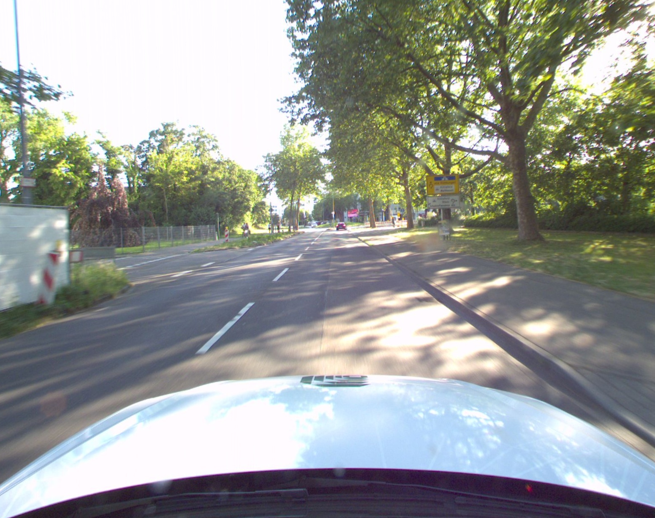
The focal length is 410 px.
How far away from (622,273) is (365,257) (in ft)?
32.0

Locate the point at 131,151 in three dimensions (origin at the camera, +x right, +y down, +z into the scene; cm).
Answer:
(-2636, -1442, 5409)

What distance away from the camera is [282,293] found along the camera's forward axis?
8.81m

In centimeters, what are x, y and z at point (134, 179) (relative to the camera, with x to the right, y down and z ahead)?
(-2640, -1080, 5533)

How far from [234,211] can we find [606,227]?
54988 millimetres

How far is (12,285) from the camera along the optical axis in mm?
7362

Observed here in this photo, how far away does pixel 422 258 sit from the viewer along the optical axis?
15.4 metres

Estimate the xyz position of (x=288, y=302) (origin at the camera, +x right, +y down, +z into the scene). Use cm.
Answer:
(-73, 78, 776)

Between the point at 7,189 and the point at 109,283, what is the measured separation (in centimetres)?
5545

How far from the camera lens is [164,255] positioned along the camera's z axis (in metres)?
23.5

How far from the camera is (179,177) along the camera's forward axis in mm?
51509

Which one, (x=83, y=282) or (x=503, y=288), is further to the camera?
(x=83, y=282)

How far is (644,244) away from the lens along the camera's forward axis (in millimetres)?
16787

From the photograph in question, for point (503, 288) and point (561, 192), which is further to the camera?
point (561, 192)

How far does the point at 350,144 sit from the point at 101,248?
2157 cm

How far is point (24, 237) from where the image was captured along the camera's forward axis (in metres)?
7.59

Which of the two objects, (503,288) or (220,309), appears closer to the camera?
(220,309)

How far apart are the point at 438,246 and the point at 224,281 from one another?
12.6m

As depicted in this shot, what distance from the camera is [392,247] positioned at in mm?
22665

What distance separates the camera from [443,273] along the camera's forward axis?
10985mm

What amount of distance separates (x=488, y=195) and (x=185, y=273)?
38.0m

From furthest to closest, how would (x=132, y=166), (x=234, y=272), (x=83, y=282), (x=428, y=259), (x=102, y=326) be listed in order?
1. (x=132, y=166)
2. (x=428, y=259)
3. (x=234, y=272)
4. (x=83, y=282)
5. (x=102, y=326)

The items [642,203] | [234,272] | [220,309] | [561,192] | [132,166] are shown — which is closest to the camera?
[220,309]
